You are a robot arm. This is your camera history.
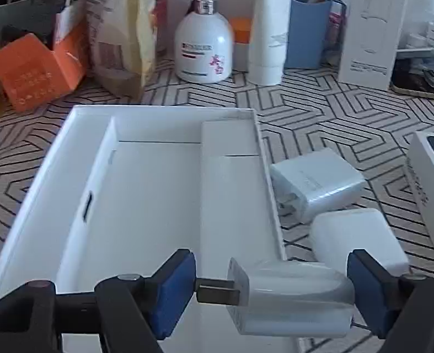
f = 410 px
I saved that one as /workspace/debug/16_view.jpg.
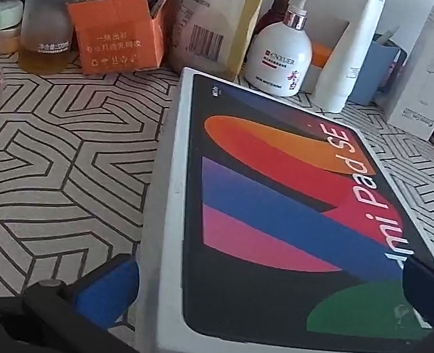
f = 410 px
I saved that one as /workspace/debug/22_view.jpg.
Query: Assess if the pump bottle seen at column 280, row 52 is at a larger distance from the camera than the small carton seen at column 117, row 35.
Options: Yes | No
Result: Yes
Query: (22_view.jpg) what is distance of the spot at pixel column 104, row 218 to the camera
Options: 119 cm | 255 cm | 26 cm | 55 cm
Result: 26 cm
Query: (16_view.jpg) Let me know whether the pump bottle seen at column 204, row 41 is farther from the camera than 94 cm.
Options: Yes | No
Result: No
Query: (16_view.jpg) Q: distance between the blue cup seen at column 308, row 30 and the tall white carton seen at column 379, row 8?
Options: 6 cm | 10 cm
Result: 10 cm
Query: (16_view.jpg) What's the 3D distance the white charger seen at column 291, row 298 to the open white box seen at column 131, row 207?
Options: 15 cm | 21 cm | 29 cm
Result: 21 cm
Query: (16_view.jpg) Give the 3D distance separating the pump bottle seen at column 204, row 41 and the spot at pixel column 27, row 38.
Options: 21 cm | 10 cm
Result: 21 cm
